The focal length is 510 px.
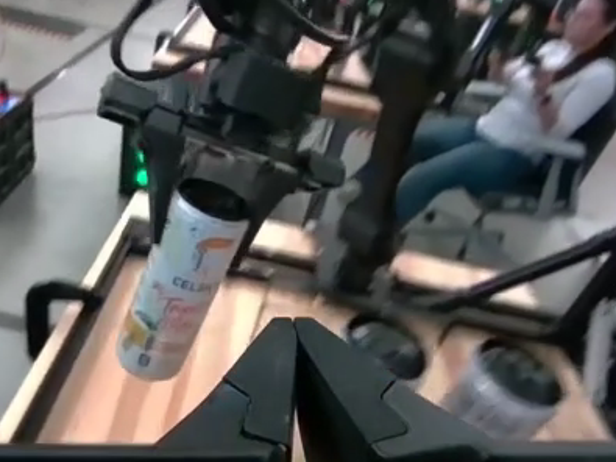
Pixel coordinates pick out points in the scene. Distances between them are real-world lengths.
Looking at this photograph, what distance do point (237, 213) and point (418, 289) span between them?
1.893 ft

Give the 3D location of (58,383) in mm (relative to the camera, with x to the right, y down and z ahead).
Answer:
(-289, 176, 546)

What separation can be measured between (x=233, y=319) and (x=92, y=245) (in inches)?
61.29

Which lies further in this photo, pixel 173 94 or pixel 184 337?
pixel 184 337

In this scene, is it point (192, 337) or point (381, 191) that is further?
point (381, 191)

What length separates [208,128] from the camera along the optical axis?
1.131 ft

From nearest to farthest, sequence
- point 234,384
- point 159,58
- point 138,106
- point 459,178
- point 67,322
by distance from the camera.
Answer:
point 234,384, point 138,106, point 67,322, point 159,58, point 459,178

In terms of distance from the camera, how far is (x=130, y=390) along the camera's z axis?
57.1 centimetres

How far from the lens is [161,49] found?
1.692 metres

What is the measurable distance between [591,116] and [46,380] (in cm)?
220.6

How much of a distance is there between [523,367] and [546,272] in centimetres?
51.1

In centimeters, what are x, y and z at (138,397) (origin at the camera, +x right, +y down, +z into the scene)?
(-20.0, 19.5, 56.6)

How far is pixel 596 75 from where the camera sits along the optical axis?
204.9 centimetres

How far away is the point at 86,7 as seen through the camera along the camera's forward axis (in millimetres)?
4761

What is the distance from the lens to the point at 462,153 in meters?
2.271

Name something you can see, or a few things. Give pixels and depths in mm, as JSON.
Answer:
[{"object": "can", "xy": [180, 283], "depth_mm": 343}]

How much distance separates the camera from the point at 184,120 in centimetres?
33.6

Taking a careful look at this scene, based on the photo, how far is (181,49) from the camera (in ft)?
5.682
